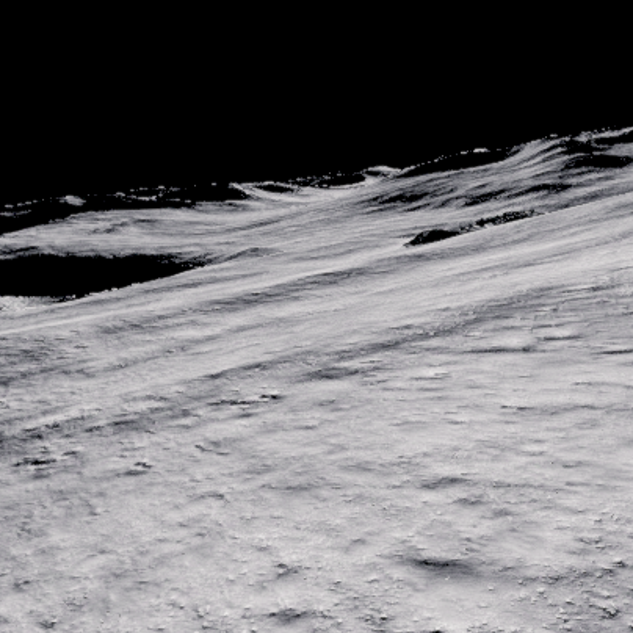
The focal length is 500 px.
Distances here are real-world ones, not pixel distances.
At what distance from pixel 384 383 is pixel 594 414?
264 inches

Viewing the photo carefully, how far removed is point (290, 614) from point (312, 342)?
20.0 m

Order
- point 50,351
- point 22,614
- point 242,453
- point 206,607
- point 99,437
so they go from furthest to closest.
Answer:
point 50,351 → point 99,437 → point 242,453 → point 22,614 → point 206,607

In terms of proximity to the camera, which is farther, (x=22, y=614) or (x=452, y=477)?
(x=452, y=477)

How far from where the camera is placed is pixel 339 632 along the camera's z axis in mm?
6801

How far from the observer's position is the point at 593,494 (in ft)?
30.4

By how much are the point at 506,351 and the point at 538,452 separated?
791 cm

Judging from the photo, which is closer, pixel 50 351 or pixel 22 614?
pixel 22 614

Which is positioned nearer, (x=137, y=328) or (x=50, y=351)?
(x=50, y=351)

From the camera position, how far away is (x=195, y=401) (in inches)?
801

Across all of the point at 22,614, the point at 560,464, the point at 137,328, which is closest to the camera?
the point at 22,614

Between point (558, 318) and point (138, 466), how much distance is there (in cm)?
1722

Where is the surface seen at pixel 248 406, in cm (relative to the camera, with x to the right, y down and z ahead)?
(-259, 341, 1820)

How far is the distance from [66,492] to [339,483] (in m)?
8.39

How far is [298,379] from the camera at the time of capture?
2032 cm

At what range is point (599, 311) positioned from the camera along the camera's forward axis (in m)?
21.5

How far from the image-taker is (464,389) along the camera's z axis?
1571 cm

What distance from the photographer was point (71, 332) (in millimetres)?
47250

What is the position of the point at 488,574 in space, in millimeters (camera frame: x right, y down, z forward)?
(2582, 3954, 7580)

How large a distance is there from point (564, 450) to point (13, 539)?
13.2 metres

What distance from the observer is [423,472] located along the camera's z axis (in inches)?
435

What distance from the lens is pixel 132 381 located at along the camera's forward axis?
27.5 m

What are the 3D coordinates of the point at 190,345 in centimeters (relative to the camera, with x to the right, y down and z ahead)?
(-929, 223, 3568)
